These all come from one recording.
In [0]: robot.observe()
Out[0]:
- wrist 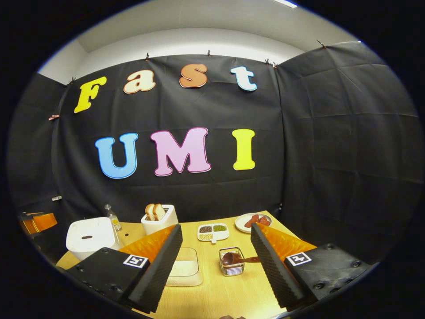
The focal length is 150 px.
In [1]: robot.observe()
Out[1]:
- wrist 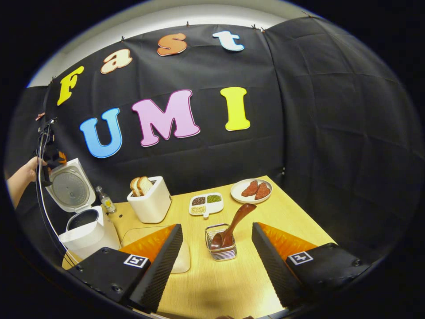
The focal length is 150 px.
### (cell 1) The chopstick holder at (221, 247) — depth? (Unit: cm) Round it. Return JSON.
{"value_cm": 30}

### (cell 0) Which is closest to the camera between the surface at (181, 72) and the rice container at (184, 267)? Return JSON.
{"value": "rice container at (184, 267)"}

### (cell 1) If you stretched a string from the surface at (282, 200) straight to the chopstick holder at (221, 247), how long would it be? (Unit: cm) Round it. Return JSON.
{"value_cm": 37}

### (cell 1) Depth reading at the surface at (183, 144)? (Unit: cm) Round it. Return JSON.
{"value_cm": 79}

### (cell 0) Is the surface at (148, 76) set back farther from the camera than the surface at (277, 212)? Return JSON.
{"value": false}

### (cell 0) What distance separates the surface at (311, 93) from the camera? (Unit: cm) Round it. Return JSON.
{"value_cm": 76}

